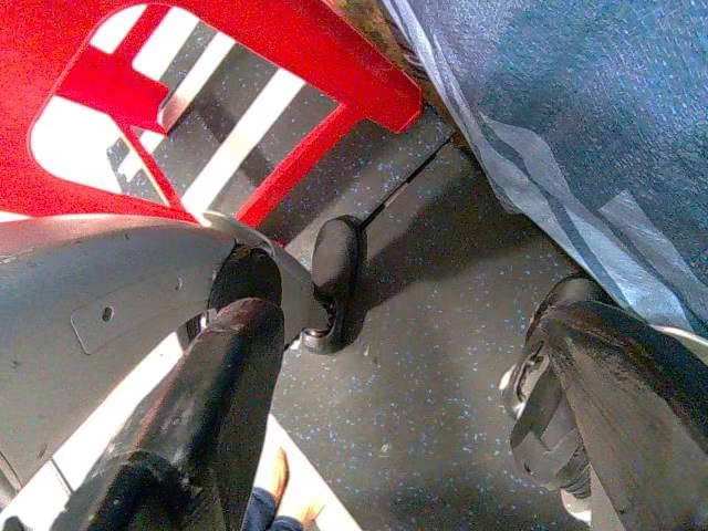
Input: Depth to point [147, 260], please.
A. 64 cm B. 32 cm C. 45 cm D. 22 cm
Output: D.
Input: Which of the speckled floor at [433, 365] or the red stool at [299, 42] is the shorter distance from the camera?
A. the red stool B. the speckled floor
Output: A.
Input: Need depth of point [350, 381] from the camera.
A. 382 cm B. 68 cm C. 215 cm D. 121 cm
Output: B.
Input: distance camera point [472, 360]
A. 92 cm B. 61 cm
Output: B.
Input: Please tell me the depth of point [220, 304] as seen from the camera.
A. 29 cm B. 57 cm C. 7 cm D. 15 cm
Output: A.
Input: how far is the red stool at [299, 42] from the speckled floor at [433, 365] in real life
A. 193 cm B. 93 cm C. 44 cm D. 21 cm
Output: C.
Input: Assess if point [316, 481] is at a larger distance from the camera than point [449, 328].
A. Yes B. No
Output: A.
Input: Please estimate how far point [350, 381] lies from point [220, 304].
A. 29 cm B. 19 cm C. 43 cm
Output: C.
